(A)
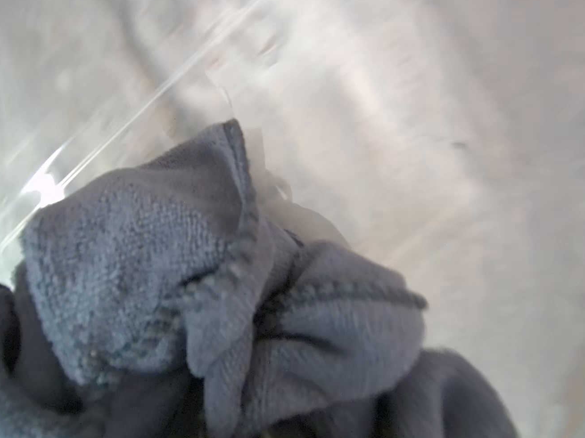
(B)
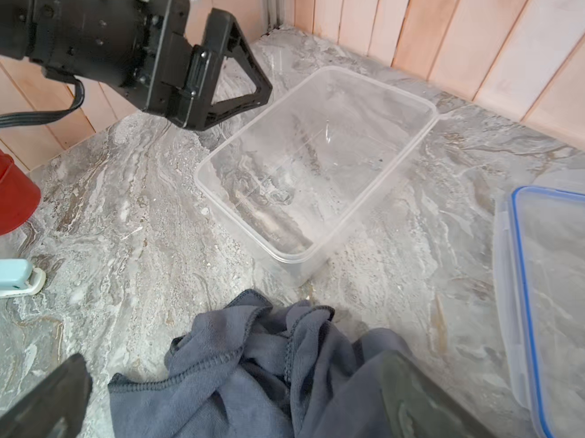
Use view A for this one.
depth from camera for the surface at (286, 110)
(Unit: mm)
140 millimeters
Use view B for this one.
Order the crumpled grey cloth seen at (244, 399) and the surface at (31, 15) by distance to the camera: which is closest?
the surface at (31, 15)
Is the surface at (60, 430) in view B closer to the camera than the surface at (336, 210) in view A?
yes
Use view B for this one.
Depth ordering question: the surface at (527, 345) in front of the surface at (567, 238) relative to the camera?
yes
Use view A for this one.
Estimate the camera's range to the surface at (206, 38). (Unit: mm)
137 millimeters
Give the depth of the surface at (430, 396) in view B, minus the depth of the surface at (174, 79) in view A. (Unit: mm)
-55 millimeters
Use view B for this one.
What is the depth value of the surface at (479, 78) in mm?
486 millimeters
